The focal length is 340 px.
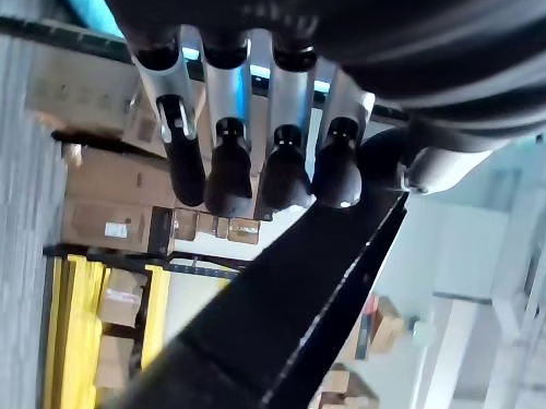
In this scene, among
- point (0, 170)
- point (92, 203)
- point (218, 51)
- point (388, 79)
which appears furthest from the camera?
point (92, 203)

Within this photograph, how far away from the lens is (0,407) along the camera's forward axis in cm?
114.4

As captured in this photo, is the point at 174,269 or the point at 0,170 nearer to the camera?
the point at 0,170

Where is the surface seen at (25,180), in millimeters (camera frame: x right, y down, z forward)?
(-881, -85, 1173)

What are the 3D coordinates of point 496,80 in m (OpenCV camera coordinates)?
(0.036, -0.020, 0.060)

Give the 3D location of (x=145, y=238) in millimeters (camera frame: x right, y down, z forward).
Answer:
(-605, 161, 1558)

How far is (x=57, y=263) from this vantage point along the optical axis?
56.38 inches

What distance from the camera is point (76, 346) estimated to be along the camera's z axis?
142.8 cm

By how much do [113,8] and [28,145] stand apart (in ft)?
4.52

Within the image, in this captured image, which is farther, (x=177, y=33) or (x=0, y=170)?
(x=0, y=170)

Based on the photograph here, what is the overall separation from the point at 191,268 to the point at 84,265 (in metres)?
0.47

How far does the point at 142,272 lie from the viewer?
4.955ft

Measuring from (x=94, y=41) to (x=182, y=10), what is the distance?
78.3 centimetres

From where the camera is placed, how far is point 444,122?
8.2cm

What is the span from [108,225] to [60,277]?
1.033ft

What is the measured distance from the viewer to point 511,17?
0.05 meters

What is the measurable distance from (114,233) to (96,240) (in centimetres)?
8.1

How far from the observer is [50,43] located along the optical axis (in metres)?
0.69

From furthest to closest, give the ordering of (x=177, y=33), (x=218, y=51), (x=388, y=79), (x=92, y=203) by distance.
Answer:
(x=92, y=203) > (x=218, y=51) > (x=177, y=33) > (x=388, y=79)

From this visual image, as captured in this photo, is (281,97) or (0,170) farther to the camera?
(0,170)

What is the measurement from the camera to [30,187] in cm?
119.9

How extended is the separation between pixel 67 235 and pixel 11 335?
18.05 inches

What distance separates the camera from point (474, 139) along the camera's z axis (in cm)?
9.1
